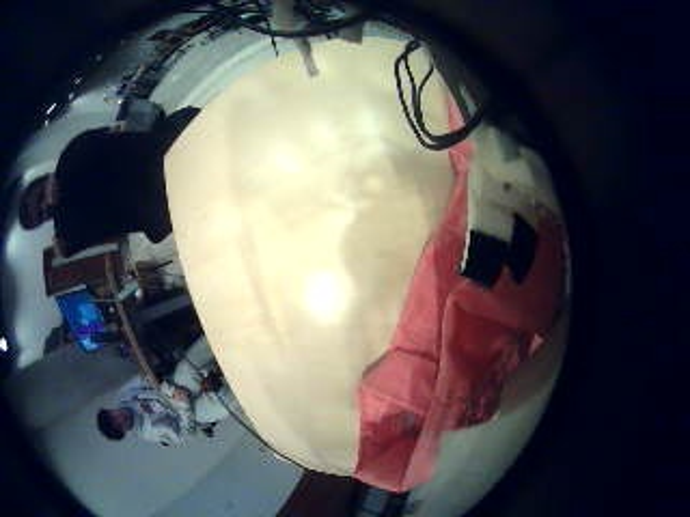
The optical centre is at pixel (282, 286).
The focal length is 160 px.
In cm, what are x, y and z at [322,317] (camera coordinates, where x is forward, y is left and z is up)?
(14.6, -3.8, -2.9)

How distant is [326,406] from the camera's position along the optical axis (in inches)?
6.84

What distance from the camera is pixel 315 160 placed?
0.110 meters

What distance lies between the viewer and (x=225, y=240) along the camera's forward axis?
17.9 centimetres

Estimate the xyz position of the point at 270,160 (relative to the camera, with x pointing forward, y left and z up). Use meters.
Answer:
(0.127, 0.011, 0.119)

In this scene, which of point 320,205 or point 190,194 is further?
point 190,194

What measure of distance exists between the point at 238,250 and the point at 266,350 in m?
0.125

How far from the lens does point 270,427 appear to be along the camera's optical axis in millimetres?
261

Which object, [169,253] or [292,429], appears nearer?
[292,429]

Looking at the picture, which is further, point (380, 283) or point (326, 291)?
point (326, 291)

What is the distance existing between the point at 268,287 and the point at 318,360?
0.312 feet

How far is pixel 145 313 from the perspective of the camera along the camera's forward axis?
2.347ft

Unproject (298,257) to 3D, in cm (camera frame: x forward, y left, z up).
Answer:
(14.2, -1.5, 2.6)

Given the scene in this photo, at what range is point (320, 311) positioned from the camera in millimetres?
145

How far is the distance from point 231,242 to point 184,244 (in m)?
0.109

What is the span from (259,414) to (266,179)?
37.5 centimetres

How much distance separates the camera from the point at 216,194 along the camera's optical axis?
0.168 metres

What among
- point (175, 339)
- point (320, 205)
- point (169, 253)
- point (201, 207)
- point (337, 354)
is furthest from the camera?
point (169, 253)

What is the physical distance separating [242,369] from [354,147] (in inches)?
11.95

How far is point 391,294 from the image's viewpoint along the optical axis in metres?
0.112

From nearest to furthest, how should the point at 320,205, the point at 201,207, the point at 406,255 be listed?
the point at 406,255
the point at 320,205
the point at 201,207

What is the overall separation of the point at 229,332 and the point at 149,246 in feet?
8.398

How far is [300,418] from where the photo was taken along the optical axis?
0.678 feet
